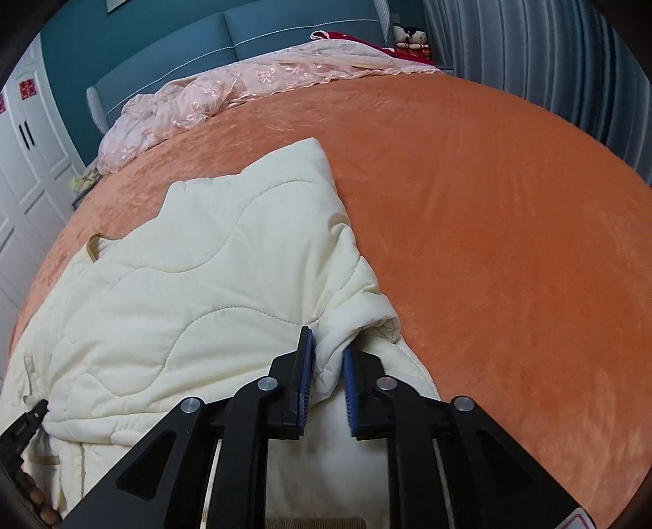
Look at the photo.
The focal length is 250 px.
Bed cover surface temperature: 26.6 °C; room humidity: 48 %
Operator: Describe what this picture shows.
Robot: A black two-jawed gripper is at a cream quilted garment lying on a bed with an orange cover, with a pink cloth, a blue headboard, curtains and white doors in the background.
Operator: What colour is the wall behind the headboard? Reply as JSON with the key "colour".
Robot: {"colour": "teal"}
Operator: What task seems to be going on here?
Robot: Folding a piece of clothing
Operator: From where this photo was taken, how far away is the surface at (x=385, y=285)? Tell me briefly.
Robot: Measured from the camera, the surface at (x=385, y=285) is 0.161 m away.
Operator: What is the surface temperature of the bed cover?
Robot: The bed cover's surface temperature is 26.6 °C.
